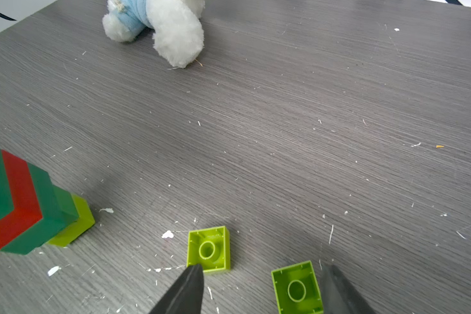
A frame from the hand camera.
Query: How far are the pincers' tips from the small lime-green square plastic brick at pixel <294, 282>?
Options: 0.154 metres | 0.078 metres
Result: 0.078 metres
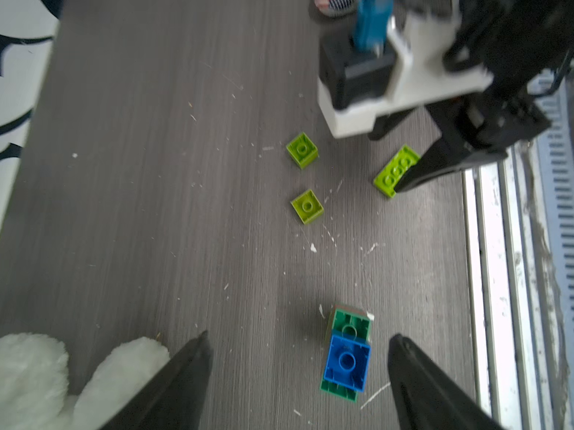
Query: How far are the pincers' tips from the white plush teddy bear?
Options: 0.310 metres | 0.162 metres
Result: 0.310 metres
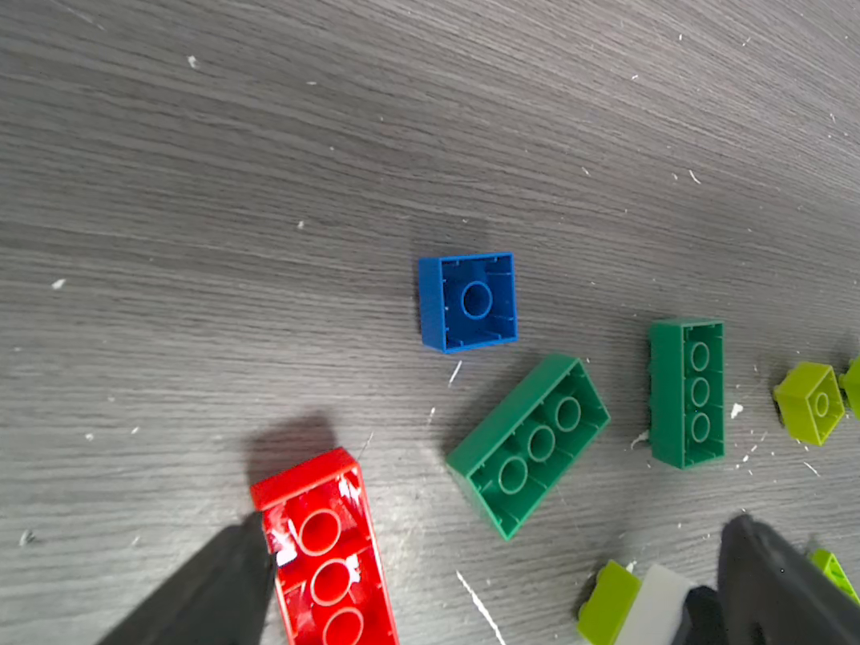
Query: How far are the pincers' tips from the blue brick?
Options: 0.068 metres | 0.107 metres | 0.044 metres | 0.168 metres
Result: 0.107 metres
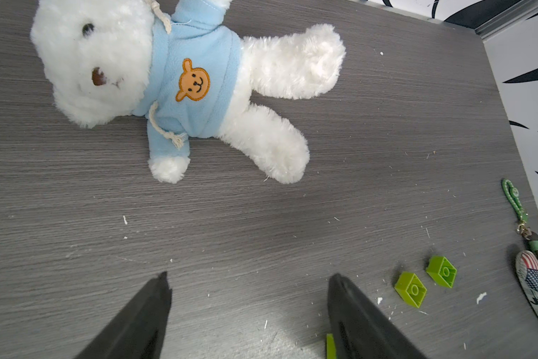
Query: How far are the pincers' tips from the white plush teddy bear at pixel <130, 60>?
Options: 0.195 metres | 0.671 metres | 0.362 metres | 0.105 metres
Result: 0.195 metres
